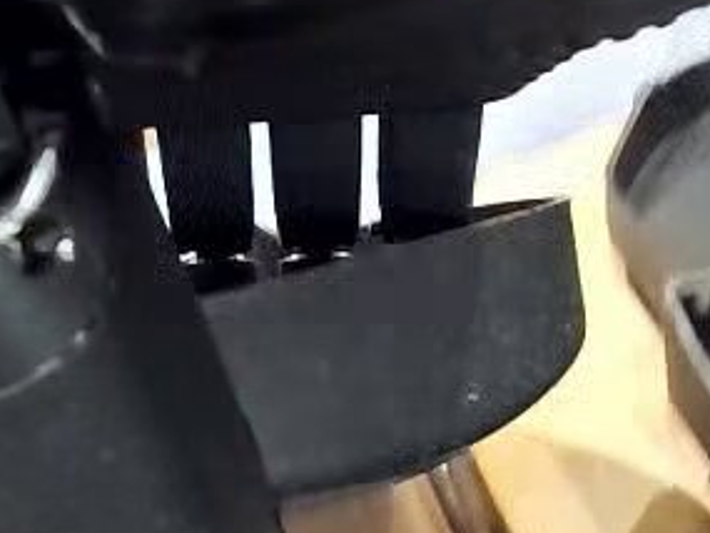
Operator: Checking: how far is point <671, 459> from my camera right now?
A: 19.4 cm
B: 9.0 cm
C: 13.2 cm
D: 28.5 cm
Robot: A: 19.4 cm
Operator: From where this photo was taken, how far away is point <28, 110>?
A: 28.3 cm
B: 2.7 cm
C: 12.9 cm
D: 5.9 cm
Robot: D: 5.9 cm
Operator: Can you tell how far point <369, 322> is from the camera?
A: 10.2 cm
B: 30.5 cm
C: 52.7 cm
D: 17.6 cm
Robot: A: 10.2 cm
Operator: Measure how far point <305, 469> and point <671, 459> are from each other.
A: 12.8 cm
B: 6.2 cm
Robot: A: 12.8 cm
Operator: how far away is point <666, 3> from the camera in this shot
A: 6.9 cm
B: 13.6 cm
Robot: A: 6.9 cm
